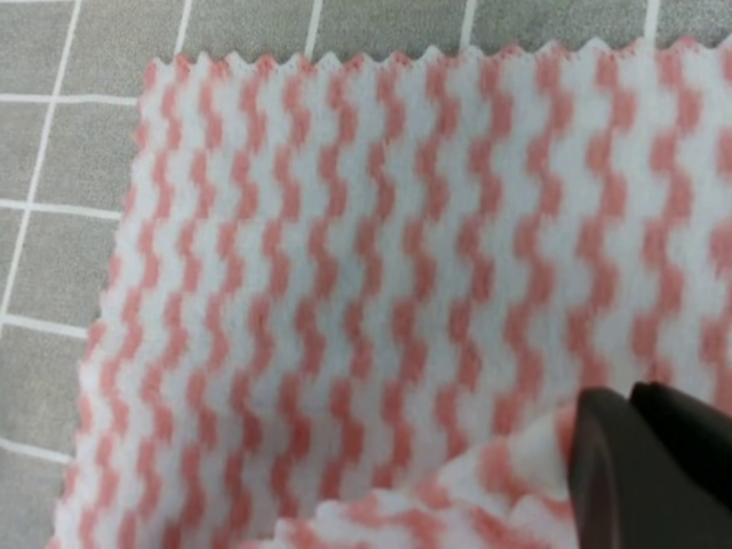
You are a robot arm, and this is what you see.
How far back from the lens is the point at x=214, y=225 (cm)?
Roughly 21.0 cm from the viewpoint.

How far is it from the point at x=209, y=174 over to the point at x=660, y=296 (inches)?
Roughly 5.2 in in a straight line.

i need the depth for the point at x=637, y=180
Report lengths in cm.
17.2 cm or so.

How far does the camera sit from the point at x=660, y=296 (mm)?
The point at x=660, y=296 sits about 166 mm away.

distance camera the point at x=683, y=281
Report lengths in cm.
About 16.5 cm from the camera.

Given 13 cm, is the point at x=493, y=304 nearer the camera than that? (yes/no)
no

